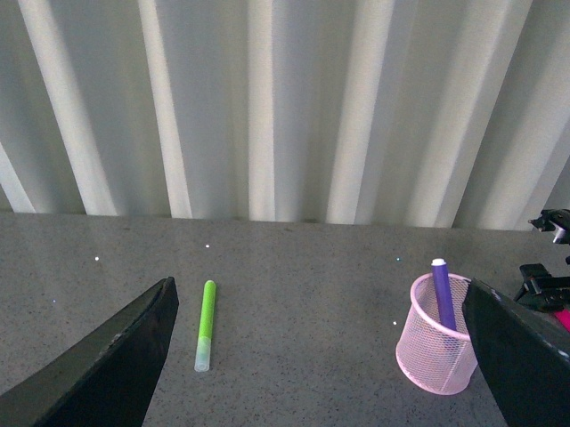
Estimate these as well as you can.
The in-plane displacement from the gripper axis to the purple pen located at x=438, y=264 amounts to 154 millimetres right and 161 millimetres down.
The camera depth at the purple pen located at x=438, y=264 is 376 millimetres.
